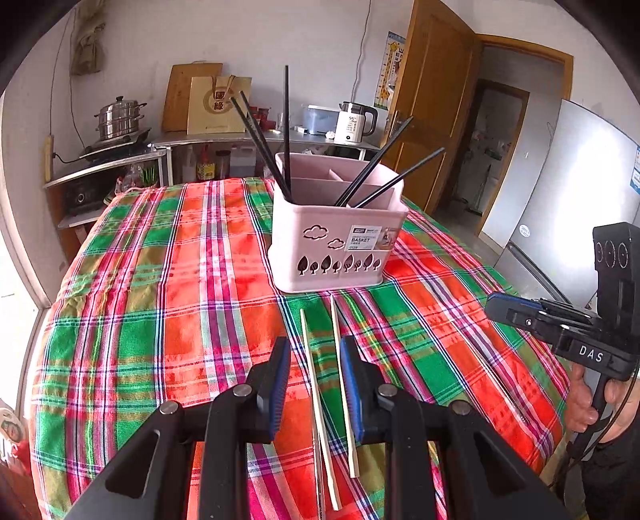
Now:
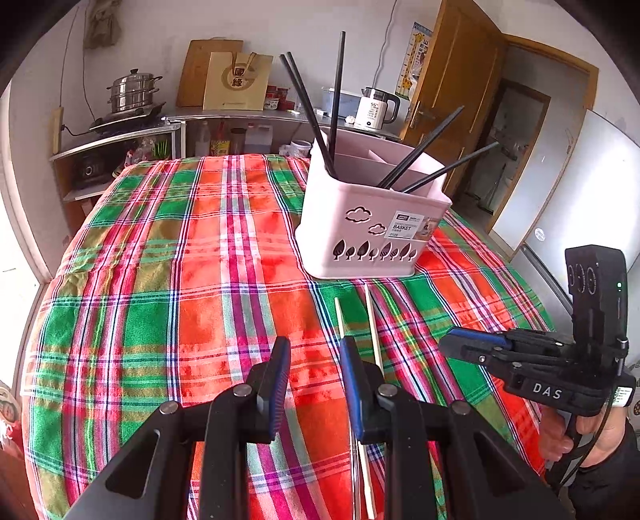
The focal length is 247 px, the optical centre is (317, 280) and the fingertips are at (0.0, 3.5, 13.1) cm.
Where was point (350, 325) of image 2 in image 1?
[314, 333]
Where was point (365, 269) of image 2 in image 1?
[332, 281]
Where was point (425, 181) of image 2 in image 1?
[376, 194]
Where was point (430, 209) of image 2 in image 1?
[387, 220]
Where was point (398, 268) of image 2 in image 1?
[365, 278]
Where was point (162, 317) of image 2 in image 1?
[150, 332]
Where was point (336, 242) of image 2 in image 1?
[299, 259]
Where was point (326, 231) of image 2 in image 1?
[289, 249]
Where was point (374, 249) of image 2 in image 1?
[337, 262]
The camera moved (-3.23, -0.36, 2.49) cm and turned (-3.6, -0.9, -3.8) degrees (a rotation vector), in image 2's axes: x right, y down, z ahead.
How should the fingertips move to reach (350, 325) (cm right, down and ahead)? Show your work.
In image 1: (314, 333)
Lens distortion: small
Without the rotation = (314, 333) rotated by (3.6, 0.9, 3.8) degrees = (315, 317)
Shift in x = 315 - 350 = -35 px
Pixels from centre = 315 - 317 = -2 px
Depth = (focal length · move right - pixels from centre · move ahead) / shift = (247 · (-3.23) - (-2) · 2.49) / (-35) = (-797.81 - (-4.98)) / (-35) = -792.83 / (-35) = 22.7 cm
Right of the camera = (x - centre x) · depth / focal length = (350 - 317) · 22.7 / 247 = 3.0 cm
Down from the camera = (y - centre y) · depth / focal length = (325 - 280) · 22.7 / 247 = 4.1 cm
From the fingertips = (right, down, depth) - fingertips = (3.0, 4.1, 22.7) - (0.0, 3.5, 13.1) = (3.0, 0.6, 9.6) cm
Would closing now pinch that exact spot? no
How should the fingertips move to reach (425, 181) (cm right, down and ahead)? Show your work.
In image 1: (376, 194)
Lens distortion: too large to triangulate
Depth ≈ 20.0 cm
Right of the camera ≈ 10.1 cm
Down from the camera ≈ -9.2 cm
From the fingertips = (right, down, depth) - fingertips = (10.1, -9.2, 20.0) - (0.0, 3.5, 13.1) = (10.1, -12.7, 6.9) cm
Would closing now pinch that exact spot? no
